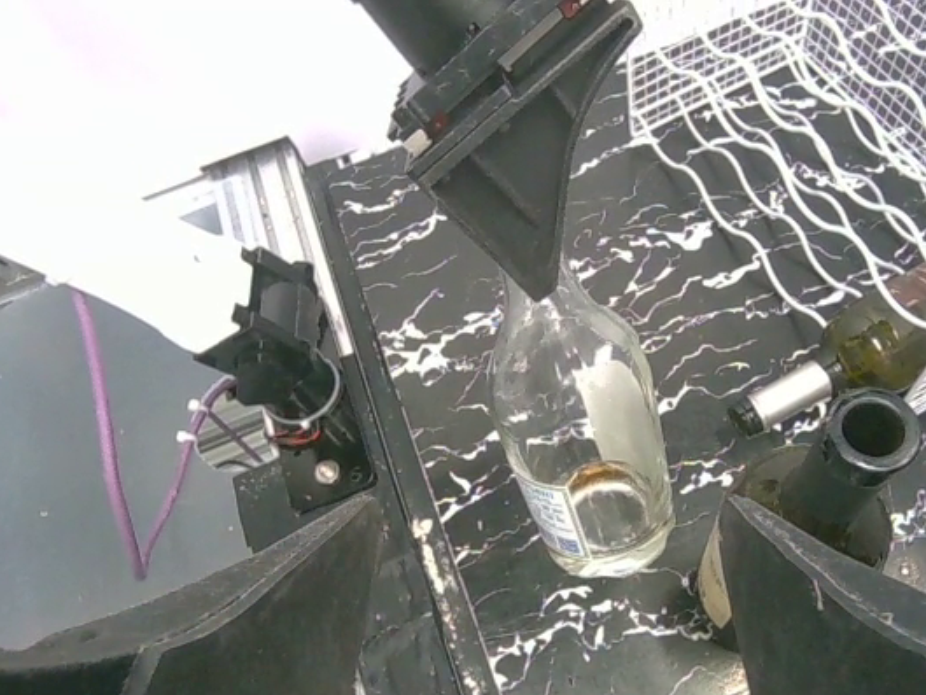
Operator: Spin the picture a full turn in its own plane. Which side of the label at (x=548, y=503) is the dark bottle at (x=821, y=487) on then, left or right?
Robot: Right
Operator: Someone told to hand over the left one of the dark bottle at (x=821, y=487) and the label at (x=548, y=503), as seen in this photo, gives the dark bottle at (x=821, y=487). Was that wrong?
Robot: Yes
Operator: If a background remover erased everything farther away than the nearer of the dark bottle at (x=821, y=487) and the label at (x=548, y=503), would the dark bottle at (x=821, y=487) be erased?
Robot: No
